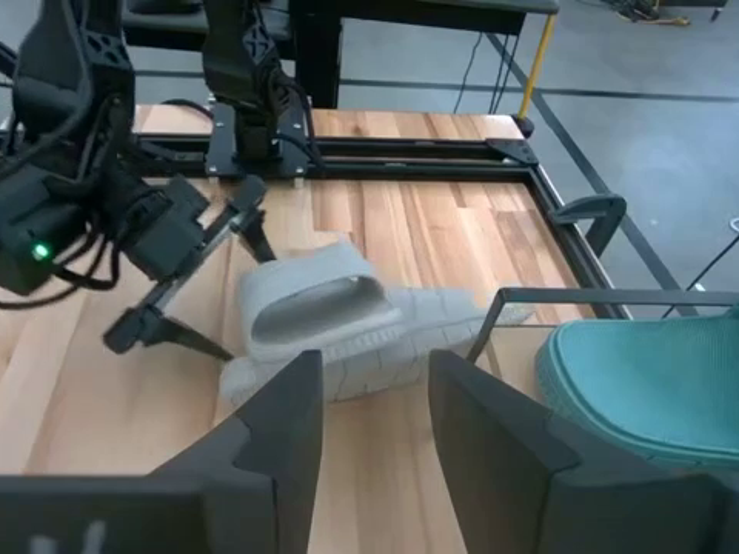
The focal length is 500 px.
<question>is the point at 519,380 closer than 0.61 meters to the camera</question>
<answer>Yep</answer>
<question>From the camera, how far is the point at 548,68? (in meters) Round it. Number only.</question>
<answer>3.32</answer>
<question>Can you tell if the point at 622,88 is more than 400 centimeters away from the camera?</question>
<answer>Nope</answer>
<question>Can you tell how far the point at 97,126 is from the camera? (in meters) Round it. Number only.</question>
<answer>0.33</answer>
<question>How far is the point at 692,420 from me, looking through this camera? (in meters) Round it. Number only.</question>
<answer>0.26</answer>
